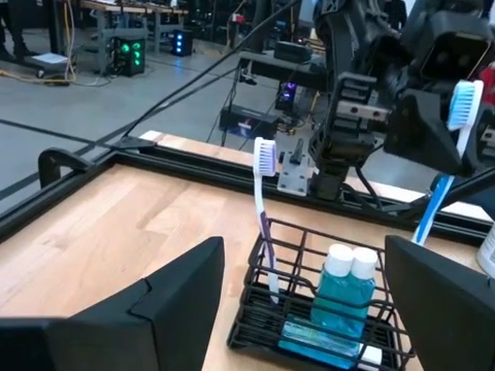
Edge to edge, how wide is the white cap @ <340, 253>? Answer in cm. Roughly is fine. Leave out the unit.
2
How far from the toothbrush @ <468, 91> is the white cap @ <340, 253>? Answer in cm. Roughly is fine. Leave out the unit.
16
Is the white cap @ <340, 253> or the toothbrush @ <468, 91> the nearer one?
toothbrush
